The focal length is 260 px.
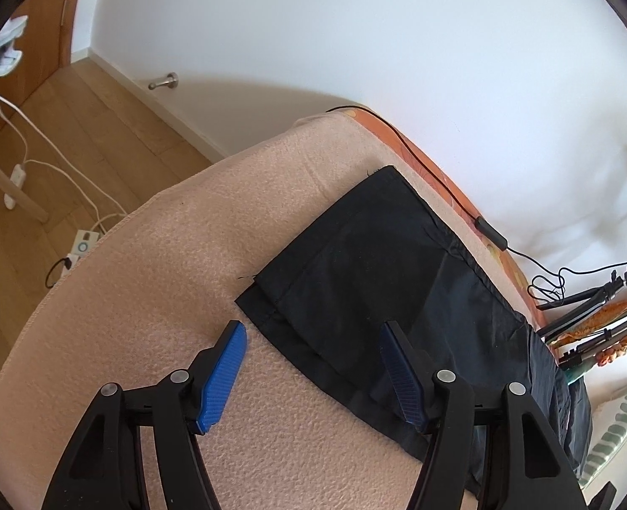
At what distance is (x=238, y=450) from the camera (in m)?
0.089

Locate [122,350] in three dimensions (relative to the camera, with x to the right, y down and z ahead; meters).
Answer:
(-0.086, 0.043, 0.087)

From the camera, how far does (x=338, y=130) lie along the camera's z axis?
25.6 cm

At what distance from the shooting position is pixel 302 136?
8.67 inches

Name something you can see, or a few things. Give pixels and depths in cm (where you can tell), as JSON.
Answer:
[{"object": "power strip", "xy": [81, 248]}, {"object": "peach blanket", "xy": [159, 282], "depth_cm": 11.1}]

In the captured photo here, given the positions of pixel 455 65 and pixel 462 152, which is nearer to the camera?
pixel 455 65

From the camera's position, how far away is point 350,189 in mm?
210

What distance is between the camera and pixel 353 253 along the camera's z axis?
173mm

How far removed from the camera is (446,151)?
0.341 metres

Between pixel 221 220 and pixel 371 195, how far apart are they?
0.130 m

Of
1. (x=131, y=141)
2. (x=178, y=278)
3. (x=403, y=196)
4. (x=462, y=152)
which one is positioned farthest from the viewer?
(x=131, y=141)

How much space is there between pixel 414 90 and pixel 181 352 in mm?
410

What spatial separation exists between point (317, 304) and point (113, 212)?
507 mm

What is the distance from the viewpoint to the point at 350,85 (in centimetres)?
34.6

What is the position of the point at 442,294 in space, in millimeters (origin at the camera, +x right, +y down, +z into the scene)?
(110, 34, 199)

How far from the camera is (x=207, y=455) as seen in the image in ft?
0.267

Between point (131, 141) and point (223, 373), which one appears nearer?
point (223, 373)

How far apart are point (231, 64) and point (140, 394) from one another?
55.7 centimetres
